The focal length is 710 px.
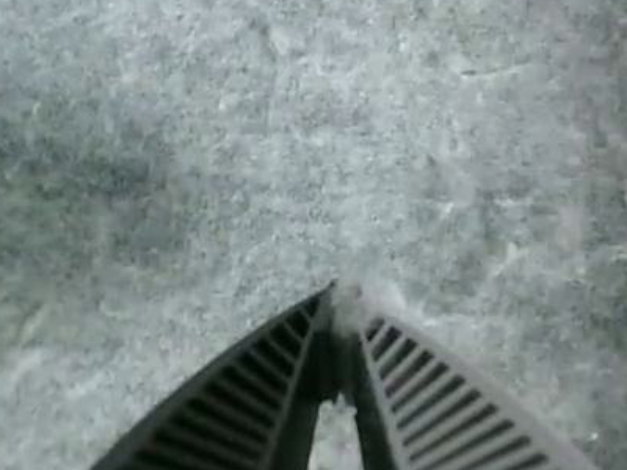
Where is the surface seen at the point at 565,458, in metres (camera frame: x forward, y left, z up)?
(0.086, -0.031, -0.027)

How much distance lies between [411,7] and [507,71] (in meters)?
0.034

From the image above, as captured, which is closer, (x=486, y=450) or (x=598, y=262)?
(x=486, y=450)

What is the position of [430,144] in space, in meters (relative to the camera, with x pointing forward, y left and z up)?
(0.198, -0.033, 0.026)

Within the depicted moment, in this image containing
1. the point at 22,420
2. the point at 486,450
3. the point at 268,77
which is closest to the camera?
the point at 486,450

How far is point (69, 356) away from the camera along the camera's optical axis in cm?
17.9

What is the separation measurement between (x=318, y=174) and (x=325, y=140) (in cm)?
1.0

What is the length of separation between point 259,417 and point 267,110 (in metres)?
0.110

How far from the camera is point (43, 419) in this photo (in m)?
0.177

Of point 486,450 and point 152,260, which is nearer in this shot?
point 486,450

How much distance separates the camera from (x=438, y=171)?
196 millimetres

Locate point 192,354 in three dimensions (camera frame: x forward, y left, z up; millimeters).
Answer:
(182, 30, -30)

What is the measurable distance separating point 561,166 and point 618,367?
0.192 ft

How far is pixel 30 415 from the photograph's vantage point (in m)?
0.177

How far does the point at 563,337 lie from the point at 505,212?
0.038 meters

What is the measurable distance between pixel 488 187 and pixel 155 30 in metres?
0.101

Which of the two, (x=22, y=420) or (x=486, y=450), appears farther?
(x=22, y=420)

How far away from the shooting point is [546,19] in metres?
0.208

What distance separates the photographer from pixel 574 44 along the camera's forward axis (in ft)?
0.682

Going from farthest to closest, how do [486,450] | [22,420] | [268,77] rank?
[268,77], [22,420], [486,450]

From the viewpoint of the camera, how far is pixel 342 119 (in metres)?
0.196

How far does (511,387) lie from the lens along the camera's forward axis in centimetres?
18.8

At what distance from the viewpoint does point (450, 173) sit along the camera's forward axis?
7.75 inches
